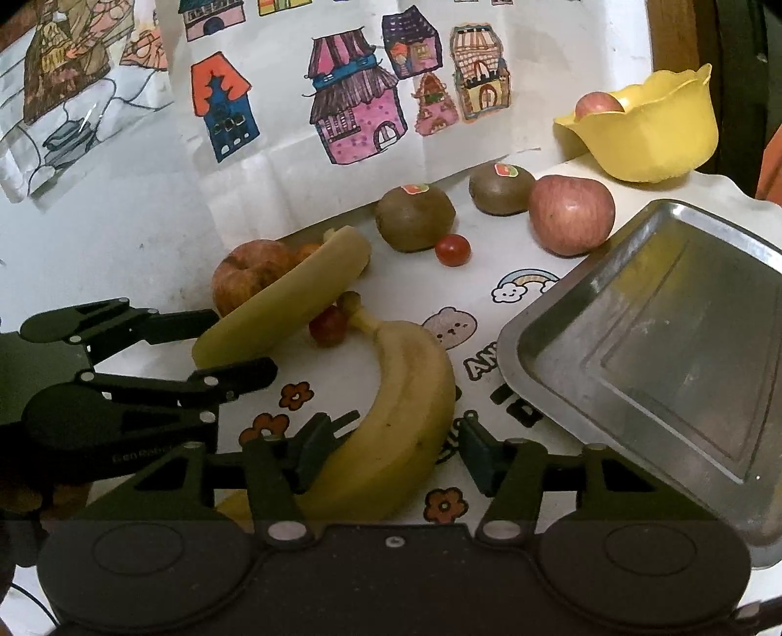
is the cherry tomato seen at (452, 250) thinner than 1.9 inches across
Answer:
Yep
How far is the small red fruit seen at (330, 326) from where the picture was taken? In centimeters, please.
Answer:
About 22.2 centimeters
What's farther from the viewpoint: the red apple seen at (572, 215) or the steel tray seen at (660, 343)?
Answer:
The red apple
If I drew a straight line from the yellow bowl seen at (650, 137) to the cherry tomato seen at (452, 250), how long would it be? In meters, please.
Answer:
About 0.240 meters
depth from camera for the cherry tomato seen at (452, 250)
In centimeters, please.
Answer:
About 26.1 centimeters
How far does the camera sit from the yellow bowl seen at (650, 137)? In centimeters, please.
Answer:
About 24.7 centimeters
